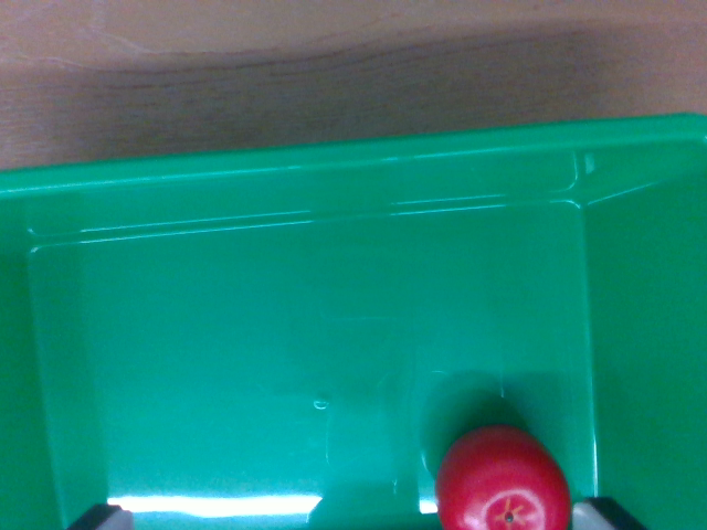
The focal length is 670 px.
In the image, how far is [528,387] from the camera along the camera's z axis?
1.401 ft

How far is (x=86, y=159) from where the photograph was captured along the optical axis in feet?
1.363

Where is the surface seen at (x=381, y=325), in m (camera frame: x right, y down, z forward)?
(0.015, 0.033, 0.422)

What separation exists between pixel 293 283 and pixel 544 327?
15.9cm

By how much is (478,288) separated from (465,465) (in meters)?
0.107

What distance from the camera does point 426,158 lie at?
0.940 feet

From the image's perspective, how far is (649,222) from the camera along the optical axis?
1.157 feet

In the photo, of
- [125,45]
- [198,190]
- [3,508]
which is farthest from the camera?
[125,45]

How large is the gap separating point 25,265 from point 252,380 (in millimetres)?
153

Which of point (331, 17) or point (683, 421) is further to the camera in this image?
point (331, 17)

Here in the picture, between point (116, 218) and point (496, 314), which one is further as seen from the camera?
point (496, 314)

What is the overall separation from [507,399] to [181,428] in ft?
0.676

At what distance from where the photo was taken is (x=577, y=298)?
16.60 inches

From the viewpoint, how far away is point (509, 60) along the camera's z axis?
0.410 m

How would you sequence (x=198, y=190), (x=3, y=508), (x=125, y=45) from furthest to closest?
(x=125, y=45), (x=3, y=508), (x=198, y=190)

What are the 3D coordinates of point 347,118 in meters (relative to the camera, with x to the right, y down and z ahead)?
(-0.007, -0.094, 0.413)

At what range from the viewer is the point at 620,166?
331 mm

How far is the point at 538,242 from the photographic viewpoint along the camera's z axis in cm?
41.7

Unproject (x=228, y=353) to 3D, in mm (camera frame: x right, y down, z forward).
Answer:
(-81, 51, 422)

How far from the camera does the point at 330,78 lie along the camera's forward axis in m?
0.410

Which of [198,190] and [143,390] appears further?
[143,390]

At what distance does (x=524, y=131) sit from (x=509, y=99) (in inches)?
5.46

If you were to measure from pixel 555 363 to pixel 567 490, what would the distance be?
0.083 m
